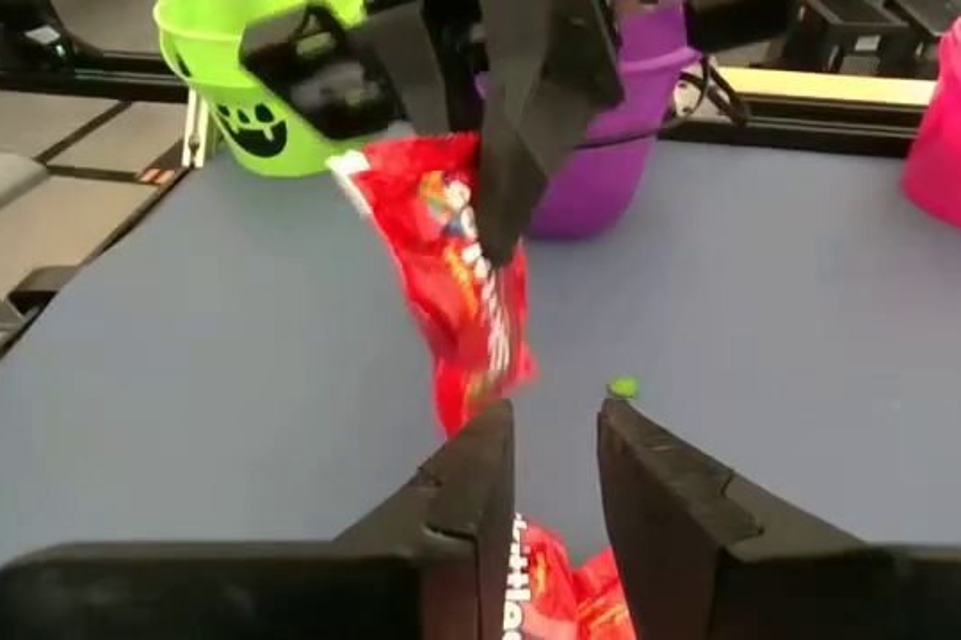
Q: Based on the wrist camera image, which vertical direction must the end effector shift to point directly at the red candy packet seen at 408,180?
Up
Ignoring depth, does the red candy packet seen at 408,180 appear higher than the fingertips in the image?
Yes
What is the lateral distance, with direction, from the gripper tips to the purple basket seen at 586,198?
Right by 41 mm
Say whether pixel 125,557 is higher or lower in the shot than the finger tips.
Lower
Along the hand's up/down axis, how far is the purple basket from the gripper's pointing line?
Up by 1 mm
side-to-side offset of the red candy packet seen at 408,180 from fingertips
Left by 34 mm
